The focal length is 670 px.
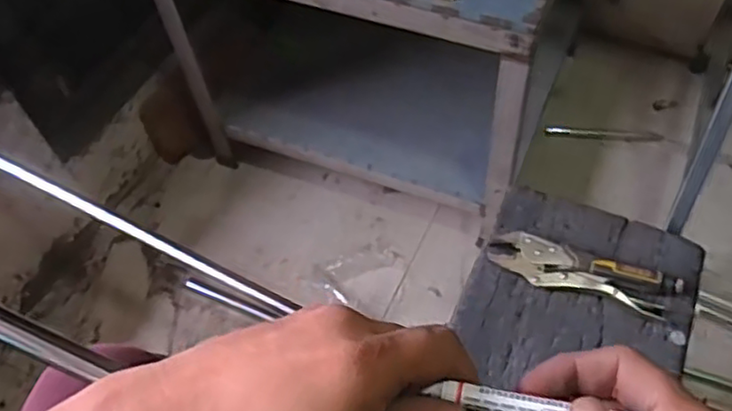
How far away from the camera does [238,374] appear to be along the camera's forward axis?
283 millimetres

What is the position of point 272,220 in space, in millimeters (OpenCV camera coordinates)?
(-185, 28, 1349)

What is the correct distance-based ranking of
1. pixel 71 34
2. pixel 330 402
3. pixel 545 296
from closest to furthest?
pixel 330 402
pixel 545 296
pixel 71 34

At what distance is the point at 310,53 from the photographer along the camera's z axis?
4.125 ft

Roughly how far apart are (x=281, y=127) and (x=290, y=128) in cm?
1.8

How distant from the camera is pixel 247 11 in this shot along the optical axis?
1405 millimetres

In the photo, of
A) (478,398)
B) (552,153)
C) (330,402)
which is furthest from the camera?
(552,153)

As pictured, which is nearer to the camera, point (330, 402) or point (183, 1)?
point (330, 402)

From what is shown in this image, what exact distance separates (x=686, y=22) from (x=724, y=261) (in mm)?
522

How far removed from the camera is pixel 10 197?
1.157m

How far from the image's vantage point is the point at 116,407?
28.1cm

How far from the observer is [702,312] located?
3.746 ft

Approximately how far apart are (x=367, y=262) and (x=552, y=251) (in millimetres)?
535

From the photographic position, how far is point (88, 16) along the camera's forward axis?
123.4 cm

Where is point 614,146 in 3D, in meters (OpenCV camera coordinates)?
(0.520, -0.123, 1.360)

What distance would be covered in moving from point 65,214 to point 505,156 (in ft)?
2.678

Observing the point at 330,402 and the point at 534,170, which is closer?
the point at 330,402

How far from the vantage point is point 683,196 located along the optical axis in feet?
3.389

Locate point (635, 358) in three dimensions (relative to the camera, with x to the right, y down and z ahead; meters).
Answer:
(0.120, 0.068, 0.296)

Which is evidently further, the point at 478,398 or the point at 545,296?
the point at 545,296

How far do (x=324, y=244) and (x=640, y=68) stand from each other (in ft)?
2.735

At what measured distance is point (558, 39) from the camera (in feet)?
4.211

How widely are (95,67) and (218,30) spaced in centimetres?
26.6
